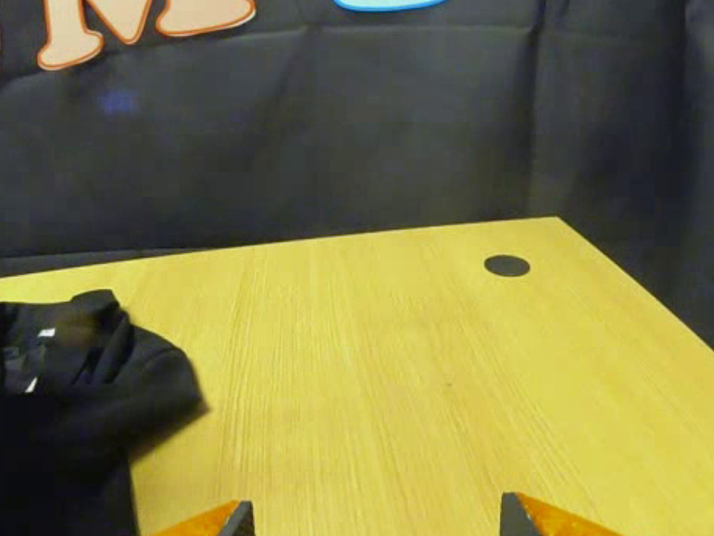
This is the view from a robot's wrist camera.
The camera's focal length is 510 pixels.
From the camera's point of view, which is nearer: pixel x=166, y=396 or pixel x=603, y=146? Return JSON.
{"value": "pixel x=166, y=396"}

From the camera's point of view, which is nearer: pixel x=466, y=282 or pixel x=321, y=97? Return JSON.
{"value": "pixel x=466, y=282"}

From the camera's point of view, which is nearer: pixel x=64, y=128 or pixel x=233, y=449? Return JSON.
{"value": "pixel x=233, y=449"}

Please report the distance between the lens and pixel x=380, y=217. In cm, please. Return JSON.
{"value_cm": 81.6}

What is the distance between pixel x=166, y=396 and pixel x=64, y=128, measured point to point in cm? Return JSON.
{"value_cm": 63.0}

